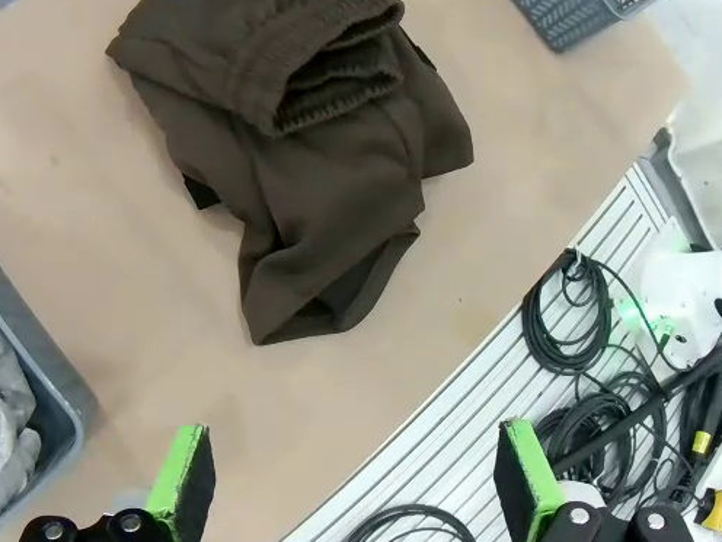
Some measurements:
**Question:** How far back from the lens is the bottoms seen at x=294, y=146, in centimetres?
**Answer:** 37.8 cm

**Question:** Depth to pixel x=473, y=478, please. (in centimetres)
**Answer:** 68.3 cm

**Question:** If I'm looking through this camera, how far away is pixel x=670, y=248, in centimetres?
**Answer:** 82.6 cm

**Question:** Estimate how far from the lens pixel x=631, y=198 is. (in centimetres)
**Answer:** 81.7 cm

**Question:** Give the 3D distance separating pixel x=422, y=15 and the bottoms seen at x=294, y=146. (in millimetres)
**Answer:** 294 mm

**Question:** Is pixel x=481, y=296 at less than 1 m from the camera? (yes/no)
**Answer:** yes

